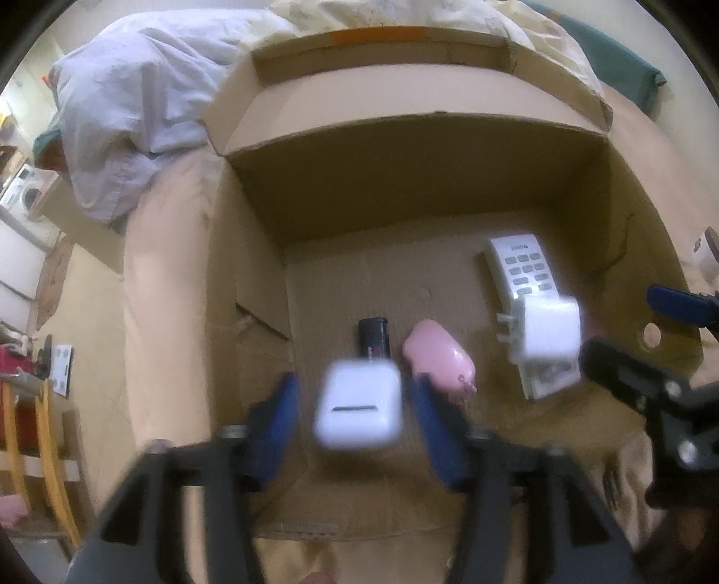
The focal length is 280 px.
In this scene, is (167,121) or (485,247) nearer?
(485,247)

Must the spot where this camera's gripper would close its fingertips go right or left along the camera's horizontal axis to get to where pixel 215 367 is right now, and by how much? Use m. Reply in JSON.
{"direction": "left", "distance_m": 0.054}

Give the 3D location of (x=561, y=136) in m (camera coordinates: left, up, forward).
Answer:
(-0.146, 0.121, 0.129)

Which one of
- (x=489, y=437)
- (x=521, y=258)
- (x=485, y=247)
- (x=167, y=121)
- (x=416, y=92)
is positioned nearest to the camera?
(x=489, y=437)

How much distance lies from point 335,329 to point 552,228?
223 mm

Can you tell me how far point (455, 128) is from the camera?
0.132 meters

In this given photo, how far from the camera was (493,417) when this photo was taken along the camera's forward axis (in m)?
0.166

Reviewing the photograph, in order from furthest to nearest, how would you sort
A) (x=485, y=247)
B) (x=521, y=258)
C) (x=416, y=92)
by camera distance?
1. (x=485, y=247)
2. (x=521, y=258)
3. (x=416, y=92)

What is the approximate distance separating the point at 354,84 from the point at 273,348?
0.206 metres

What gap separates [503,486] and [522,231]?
0.742 feet

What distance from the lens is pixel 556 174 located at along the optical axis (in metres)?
0.168

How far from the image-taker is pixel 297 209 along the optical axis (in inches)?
7.24

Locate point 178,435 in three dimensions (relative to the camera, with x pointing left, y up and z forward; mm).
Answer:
(151, -110, 180)

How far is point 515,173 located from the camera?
171 millimetres

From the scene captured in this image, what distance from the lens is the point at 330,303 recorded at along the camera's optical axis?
207mm

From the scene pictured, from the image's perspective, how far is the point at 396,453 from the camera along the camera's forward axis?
0.166m

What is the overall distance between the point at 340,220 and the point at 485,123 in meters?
0.127

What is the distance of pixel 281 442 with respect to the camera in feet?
0.282

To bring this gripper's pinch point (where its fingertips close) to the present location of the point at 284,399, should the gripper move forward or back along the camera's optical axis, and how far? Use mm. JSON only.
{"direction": "back", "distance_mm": 32}

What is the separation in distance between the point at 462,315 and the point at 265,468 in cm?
16.8

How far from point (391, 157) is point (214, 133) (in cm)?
11.0

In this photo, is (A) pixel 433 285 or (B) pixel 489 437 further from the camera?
(A) pixel 433 285

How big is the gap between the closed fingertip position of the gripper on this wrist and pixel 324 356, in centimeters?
6.7

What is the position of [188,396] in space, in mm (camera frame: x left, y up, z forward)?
(140, -76, 192)

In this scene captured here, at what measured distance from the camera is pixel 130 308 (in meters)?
0.236

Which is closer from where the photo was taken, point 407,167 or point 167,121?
point 407,167

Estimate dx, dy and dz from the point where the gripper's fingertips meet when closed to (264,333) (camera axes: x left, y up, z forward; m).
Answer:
(0.054, 0.018, 0.026)
